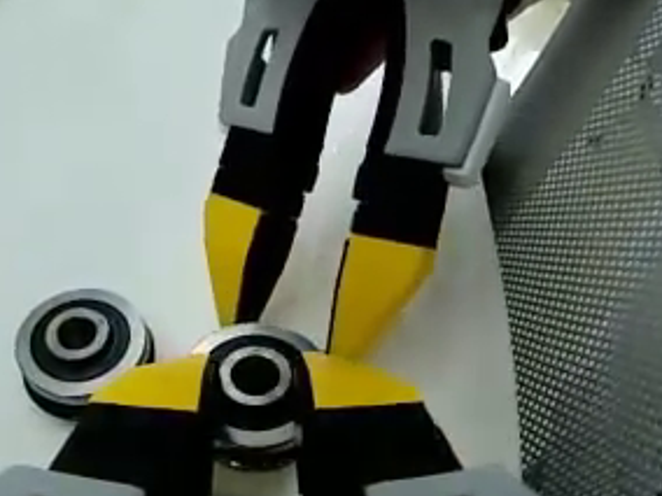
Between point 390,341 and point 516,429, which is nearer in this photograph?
point 516,429

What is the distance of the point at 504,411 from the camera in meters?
0.148

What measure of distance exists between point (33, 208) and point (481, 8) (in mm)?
202

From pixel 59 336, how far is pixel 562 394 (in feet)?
0.560

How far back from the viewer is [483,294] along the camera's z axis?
0.185 meters

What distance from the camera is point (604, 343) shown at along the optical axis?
0.530 ft

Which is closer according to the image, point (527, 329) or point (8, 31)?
point (527, 329)

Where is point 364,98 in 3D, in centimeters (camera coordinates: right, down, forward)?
(2.2, -9.2, 29.8)

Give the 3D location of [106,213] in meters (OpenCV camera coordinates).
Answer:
(-0.099, -0.013, 0.202)

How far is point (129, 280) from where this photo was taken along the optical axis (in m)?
0.176

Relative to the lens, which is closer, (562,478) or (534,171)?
(562,478)

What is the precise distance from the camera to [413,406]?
95mm

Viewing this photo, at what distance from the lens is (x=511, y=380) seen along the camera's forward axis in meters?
0.158

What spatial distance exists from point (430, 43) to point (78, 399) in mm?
140

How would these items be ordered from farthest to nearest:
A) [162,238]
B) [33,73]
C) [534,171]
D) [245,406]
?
[33,73]
[534,171]
[162,238]
[245,406]

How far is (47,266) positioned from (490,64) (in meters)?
0.175

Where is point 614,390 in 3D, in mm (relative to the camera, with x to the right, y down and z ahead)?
(100, 55, 149)

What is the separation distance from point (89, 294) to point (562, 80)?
0.235 meters

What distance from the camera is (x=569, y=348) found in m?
0.173

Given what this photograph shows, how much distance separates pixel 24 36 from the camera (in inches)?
14.24

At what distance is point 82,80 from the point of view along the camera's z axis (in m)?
0.296

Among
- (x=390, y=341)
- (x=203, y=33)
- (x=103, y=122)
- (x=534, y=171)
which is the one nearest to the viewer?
(x=390, y=341)

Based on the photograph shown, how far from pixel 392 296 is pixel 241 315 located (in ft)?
0.165
